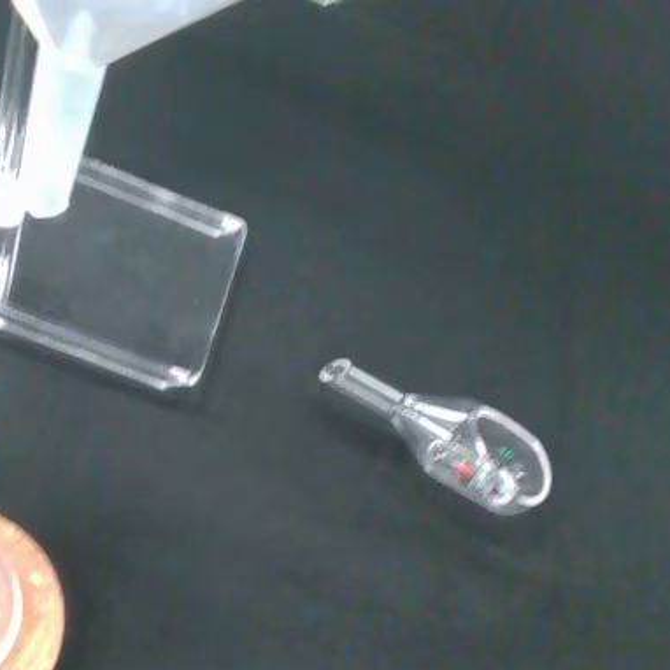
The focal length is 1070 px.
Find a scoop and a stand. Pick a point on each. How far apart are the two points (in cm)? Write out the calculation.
Scoop: pixel (453, 449), depth ≈ 45.1 cm
Stand: pixel (6, 156), depth ≈ 41.8 cm
Difference in the image plane ≈ 21.4 cm
Depth difference = 45.1 - 41.8 = 3.3 cm
Distance = √(difference in the image plane² + depth difference²) = √(21.4² + 3.3²) = 21.7 cm
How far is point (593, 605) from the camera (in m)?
0.444
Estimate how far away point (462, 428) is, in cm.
45.0
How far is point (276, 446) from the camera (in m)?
0.438
